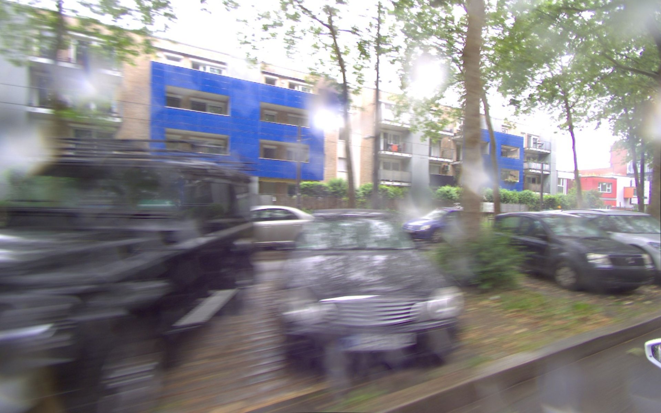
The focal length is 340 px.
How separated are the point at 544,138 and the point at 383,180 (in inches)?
1103

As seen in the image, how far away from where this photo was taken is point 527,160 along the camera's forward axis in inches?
1741

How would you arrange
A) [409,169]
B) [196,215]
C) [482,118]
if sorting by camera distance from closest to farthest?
[196,215] → [482,118] → [409,169]

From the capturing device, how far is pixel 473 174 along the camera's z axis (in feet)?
19.9

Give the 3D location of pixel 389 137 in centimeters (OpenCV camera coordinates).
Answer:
(573, -703, 3465)

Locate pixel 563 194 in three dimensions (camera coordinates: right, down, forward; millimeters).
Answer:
(28726, -1699, 42264)

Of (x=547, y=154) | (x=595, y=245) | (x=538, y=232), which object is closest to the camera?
(x=595, y=245)

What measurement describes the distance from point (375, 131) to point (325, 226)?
400 inches

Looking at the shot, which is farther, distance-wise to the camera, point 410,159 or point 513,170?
point 513,170

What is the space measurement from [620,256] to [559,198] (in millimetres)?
41905

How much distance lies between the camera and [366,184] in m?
27.3

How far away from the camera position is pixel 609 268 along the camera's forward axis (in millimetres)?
6329

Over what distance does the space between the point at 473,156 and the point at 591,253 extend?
3.03 meters

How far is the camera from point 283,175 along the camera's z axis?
27.2 m

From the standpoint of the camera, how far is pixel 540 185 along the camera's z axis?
45737 millimetres

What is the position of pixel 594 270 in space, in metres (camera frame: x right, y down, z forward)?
(4.92, 1.11, 6.38)

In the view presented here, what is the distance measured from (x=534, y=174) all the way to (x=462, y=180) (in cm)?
4927

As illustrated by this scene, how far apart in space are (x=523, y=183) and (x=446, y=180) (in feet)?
61.4

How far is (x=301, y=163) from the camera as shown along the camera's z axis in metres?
27.7

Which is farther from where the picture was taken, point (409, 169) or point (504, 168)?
point (504, 168)

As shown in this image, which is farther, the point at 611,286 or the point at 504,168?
the point at 504,168

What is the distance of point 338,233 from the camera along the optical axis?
6.14 m

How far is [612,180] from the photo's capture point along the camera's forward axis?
5763 centimetres
